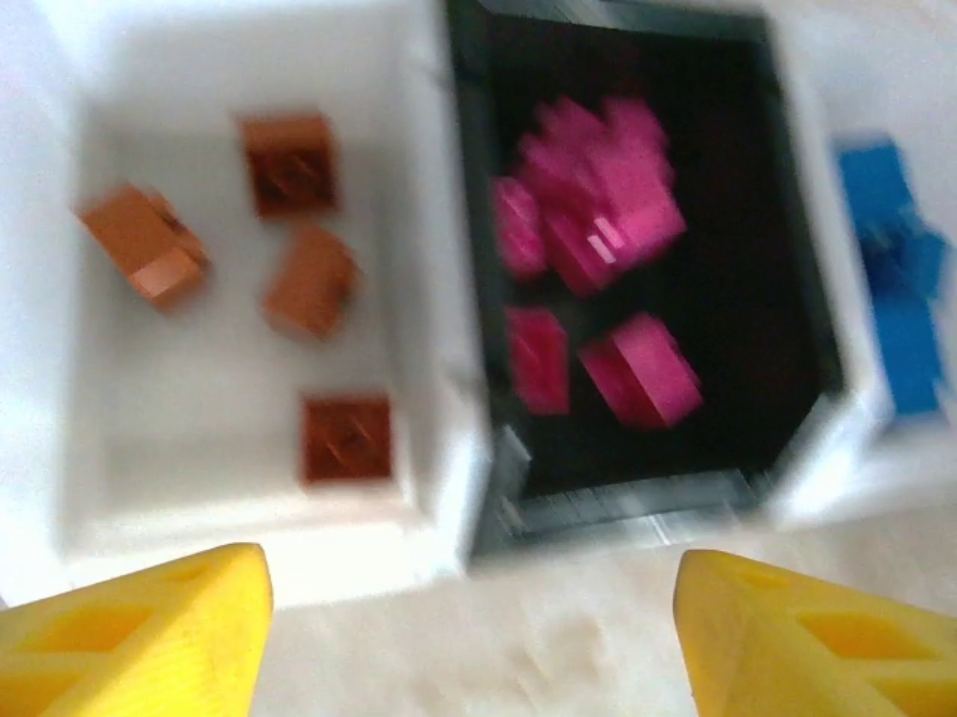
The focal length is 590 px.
If you were moving the orange-brown brick at (x=310, y=292) instead, would you move it right or left, as the camera sees it, to put it dead centre? -> Right
Would pushing the orange-brown lego at (x=290, y=150) to the right, as seen from the camera, move it toward the pink brick at (x=639, y=369)? -> Yes
From which side of the photo should a sideways-moving cover start so that the orange-brown lego at (x=290, y=150) stays visible longer than the pink brick at (x=639, y=369), left or right? -> Right
If the camera pans left, will the white bin at (x=151, y=424) drift toward the middle of the frame? -> Yes
